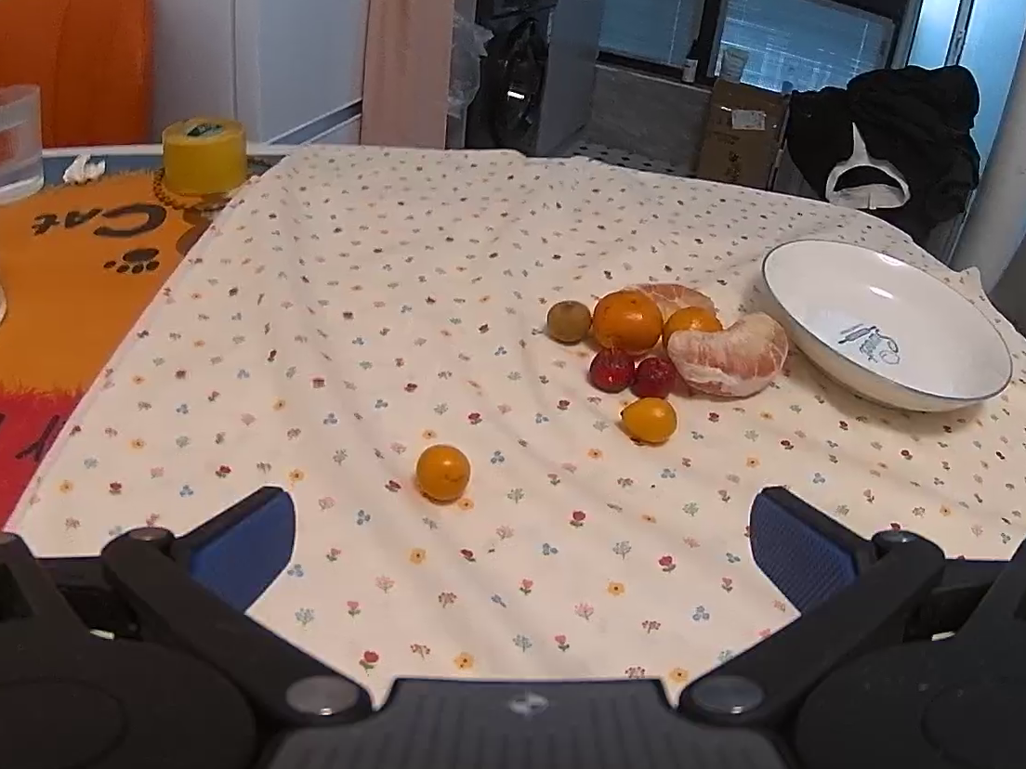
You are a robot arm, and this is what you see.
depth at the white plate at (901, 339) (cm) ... 48.3
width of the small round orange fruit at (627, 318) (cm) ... 4.3
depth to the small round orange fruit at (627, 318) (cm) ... 41.2
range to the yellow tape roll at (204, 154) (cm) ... 54.2
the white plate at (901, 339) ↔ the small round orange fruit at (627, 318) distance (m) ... 0.242
